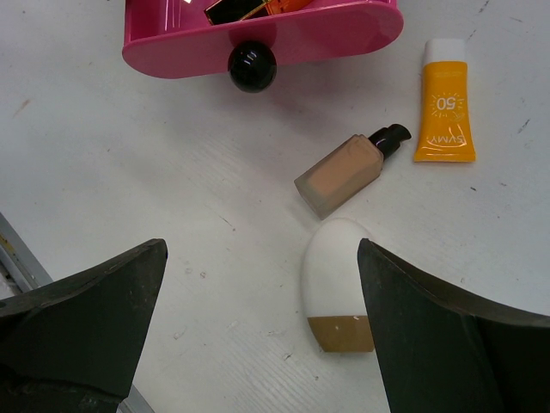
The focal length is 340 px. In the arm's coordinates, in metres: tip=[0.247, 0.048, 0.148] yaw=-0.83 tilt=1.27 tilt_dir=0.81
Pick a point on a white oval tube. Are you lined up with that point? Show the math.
White oval tube: pixel (339, 289)
Spot straight below the gripper: (301, 288)
Error right in the picture: about 0.028 m
Error up in the picture: about -0.002 m
Picture right, in the arm's axes = (cos(yaw), sin(yaw)) = (cos(-0.83), sin(-0.83)) = (0.675, -0.738)
Picture up, in the arm's axes = (-sin(yaw), cos(yaw)) = (0.738, 0.675)
Move = error right * picture right + error up * picture up = 0.028 * (0.675, -0.738) + (-0.002) * (0.738, 0.675) = (0.017, -0.022) m
New position = tip + move = (0.247, 0.048) + (0.017, -0.022) = (0.264, 0.026) m
Length of the move = sqrt(0.017^2 + (-0.022)^2) = 0.028 m
Lined up (within 0.02 m)? 0.028 >= 0.02, so no
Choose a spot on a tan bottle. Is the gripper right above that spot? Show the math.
Tan bottle: pixel (344, 176)
Spot straight below the gripper: (301, 288)
Error right in the picture: about 0.037 m
Error up in the picture: about 0.083 m
Picture right, in the arm's axes = (cos(yaw), sin(yaw)) = (cos(-0.83), sin(-0.83)) = (0.675, -0.738)
Picture up, in the arm's axes = (-sin(yaw), cos(yaw)) = (0.738, 0.675)
Move = error right * picture right + error up * picture up = 0.037 * (0.675, -0.738) + 0.083 * (0.738, 0.675) = (0.086, 0.029) m
New position = tip + move = (0.247, 0.048) + (0.086, 0.029) = (0.333, 0.077) m
Length of the move = sqrt(0.086^2 + 0.029^2) = 0.091 m
Lined up (within 0.02 m)? 0.091 >= 0.02, so no
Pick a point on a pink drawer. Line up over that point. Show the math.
Pink drawer: pixel (326, 34)
Spot straight below the gripper: (301, 288)
Error right in the picture: about 0.034 m
Error up in the picture: about 0.129 m
Picture right, in the arm's axes = (cos(yaw), sin(yaw)) = (cos(-0.83), sin(-0.83)) = (0.675, -0.738)
Picture up, in the arm's axes = (-sin(yaw), cos(yaw)) = (0.738, 0.675)
Move = error right * picture right + error up * picture up = 0.034 * (0.675, -0.738) + 0.129 * (0.738, 0.675) = (0.118, 0.062) m
New position = tip + move = (0.247, 0.048) + (0.118, 0.062) = (0.365, 0.110) m
Length of the move = sqrt(0.118^2 + 0.062^2) = 0.133 m
Lined up before the move (within 0.02 m)? 0.133 >= 0.02, so no
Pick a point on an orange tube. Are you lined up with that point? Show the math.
Orange tube: pixel (445, 107)
Spot straight below the gripper: (301, 288)
Error right in the picture: about 0.123 m
Error up in the picture: about 0.142 m
Picture right, in the arm's axes = (cos(yaw), sin(yaw)) = (cos(-0.83), sin(-0.83)) = (0.675, -0.738)
Picture up, in the arm's axes = (-sin(yaw), cos(yaw)) = (0.738, 0.675)
Move = error right * picture right + error up * picture up = 0.123 * (0.675, -0.738) + 0.142 * (0.738, 0.675) = (0.188, 0.005) m
New position = tip + move = (0.247, 0.048) + (0.188, 0.005) = (0.435, 0.053) m
Length of the move = sqrt(0.188^2 + 0.005^2) = 0.188 m
Lined up (within 0.02 m)? 0.188 >= 0.02, so no
